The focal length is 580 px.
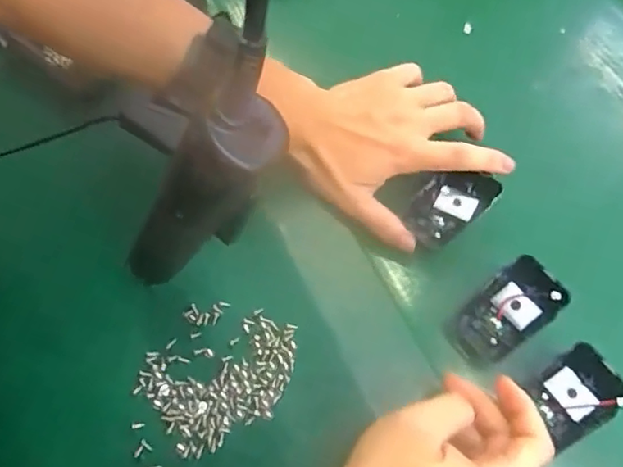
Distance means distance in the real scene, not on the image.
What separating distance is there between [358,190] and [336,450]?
17.9 cm

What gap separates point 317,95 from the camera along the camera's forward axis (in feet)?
1.408

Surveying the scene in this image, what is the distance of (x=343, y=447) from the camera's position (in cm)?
36.6

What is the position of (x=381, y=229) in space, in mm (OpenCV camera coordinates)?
(51, -3, 425)

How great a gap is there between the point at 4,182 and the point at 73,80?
0.101 m

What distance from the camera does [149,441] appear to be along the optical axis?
0.377m

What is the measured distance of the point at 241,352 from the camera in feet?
1.302

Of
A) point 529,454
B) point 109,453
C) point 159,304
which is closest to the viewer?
point 529,454

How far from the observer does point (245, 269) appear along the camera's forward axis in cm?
42.6

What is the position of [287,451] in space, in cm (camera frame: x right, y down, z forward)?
(-1.5, 13.8, 36.5)

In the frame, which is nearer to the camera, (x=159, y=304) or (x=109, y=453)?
(x=109, y=453)

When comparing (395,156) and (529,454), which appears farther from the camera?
(395,156)

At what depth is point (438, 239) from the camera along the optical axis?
0.427 metres

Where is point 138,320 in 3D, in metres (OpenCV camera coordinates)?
(-0.125, 0.063, 0.415)

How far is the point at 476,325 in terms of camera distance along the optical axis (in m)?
0.397

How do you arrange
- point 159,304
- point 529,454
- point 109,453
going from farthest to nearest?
point 159,304 → point 109,453 → point 529,454

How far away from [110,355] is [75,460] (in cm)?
7.0

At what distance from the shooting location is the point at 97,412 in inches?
15.40

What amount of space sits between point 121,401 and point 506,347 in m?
0.261

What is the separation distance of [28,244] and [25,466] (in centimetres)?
16.5

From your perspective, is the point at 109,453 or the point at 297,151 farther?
the point at 297,151

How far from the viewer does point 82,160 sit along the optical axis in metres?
0.465

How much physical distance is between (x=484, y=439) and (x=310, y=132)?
23.3cm
